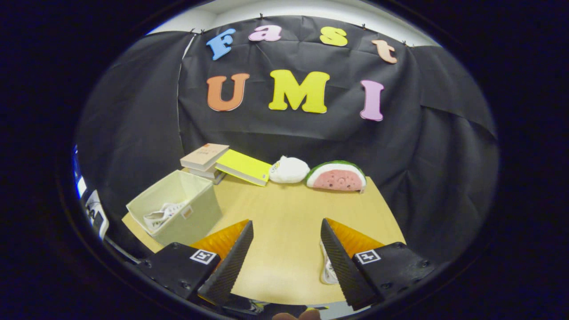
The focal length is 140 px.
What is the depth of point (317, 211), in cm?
52.2
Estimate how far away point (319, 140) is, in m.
0.89
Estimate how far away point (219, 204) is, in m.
0.52
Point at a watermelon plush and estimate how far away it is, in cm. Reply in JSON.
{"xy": [337, 176], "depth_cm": 63.7}
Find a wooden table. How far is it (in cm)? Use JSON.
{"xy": [289, 222], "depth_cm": 46.4}
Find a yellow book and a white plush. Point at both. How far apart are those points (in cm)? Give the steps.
Yellow book: at (244, 166), depth ≈ 68.8 cm
White plush: at (289, 170), depth ≈ 67.4 cm
Gap in the image plane ≈ 22.0 cm
Depth gap = 68.8 − 67.4 = 1.4 cm
Distance = √(gap in the image plane² + depth gap²) = √(22.0² + 1.4²) = 22.0 cm
